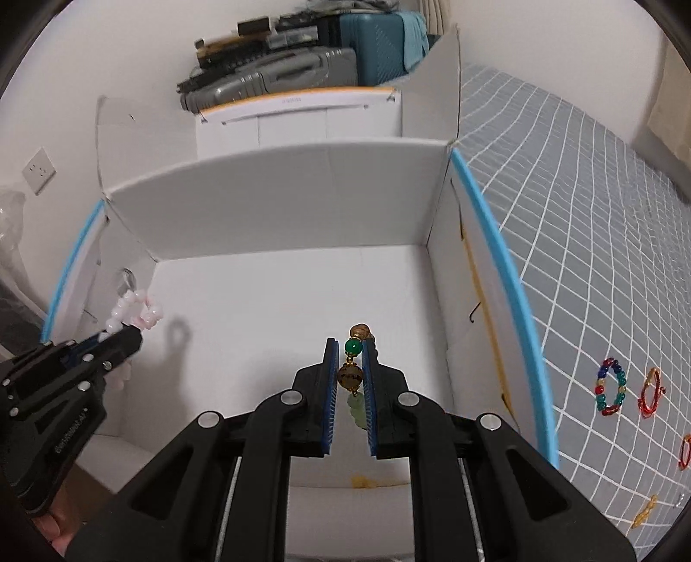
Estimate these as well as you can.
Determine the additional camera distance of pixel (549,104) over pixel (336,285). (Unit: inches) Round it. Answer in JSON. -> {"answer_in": 12}
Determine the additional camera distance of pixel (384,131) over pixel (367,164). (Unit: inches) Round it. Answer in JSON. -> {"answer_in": 7}
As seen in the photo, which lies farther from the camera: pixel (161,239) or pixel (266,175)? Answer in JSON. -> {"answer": "pixel (161,239)"}
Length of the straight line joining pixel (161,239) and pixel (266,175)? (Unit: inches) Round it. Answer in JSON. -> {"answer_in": 6}
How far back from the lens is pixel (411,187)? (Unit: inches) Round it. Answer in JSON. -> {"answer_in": 8}
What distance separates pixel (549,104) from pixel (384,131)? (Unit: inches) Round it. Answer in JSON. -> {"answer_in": 29}
